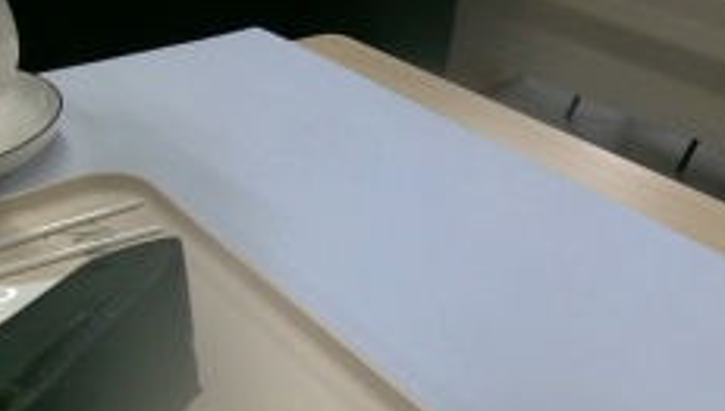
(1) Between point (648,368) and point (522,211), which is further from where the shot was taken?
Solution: point (522,211)
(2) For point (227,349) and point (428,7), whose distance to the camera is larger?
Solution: point (428,7)
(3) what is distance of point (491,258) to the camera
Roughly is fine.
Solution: 16 inches
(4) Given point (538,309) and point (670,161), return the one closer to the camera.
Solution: point (538,309)
